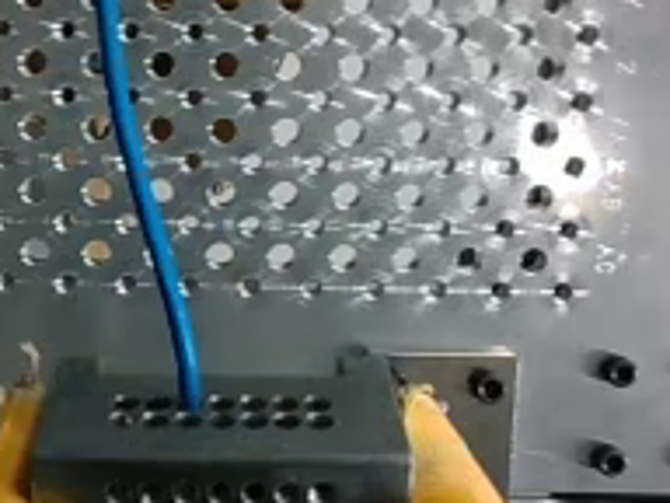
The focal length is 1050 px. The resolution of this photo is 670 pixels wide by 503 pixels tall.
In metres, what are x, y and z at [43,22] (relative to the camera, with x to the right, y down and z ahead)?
(-0.090, -0.071, 0.319)

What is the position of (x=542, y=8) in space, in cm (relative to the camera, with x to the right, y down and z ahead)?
(6.2, -7.4, 33.4)

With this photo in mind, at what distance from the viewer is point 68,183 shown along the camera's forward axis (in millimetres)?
328

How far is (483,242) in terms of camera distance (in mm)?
345

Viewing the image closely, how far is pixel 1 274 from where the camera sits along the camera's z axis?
0.332 m

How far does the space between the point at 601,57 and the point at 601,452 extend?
0.127 metres

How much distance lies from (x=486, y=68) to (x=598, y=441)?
12.9 cm

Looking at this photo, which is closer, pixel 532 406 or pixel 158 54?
pixel 158 54

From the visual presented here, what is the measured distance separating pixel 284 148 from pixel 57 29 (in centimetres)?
8.0

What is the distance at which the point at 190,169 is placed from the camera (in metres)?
0.332

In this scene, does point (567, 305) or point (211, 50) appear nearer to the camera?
point (211, 50)

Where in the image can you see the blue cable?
(123, 99)

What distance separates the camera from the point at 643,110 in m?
0.343

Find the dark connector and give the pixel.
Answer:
(228, 441)

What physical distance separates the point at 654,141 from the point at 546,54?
0.145 ft

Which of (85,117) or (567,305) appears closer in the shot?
(85,117)

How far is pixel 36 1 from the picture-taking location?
0.321m

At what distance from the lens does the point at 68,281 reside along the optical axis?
0.336 meters

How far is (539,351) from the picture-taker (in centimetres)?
35.3
